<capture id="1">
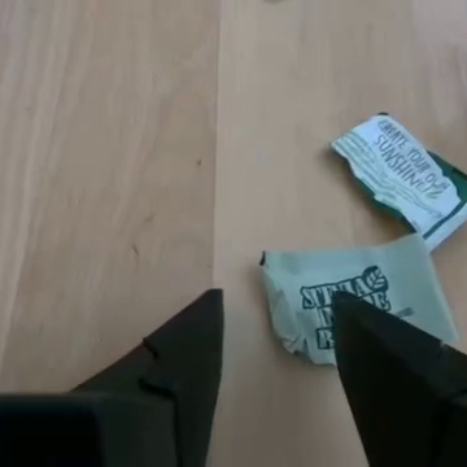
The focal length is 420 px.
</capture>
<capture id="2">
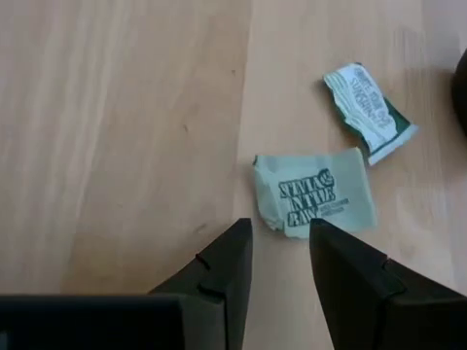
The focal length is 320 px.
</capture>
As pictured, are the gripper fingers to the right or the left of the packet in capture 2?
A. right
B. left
B. left
